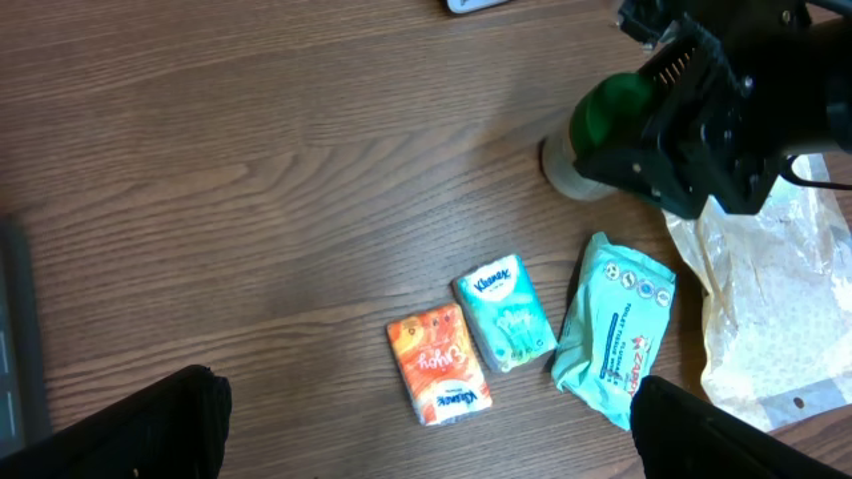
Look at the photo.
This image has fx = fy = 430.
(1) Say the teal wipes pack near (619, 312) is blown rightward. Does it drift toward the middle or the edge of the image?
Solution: The edge
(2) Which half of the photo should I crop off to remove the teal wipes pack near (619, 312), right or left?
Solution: Right
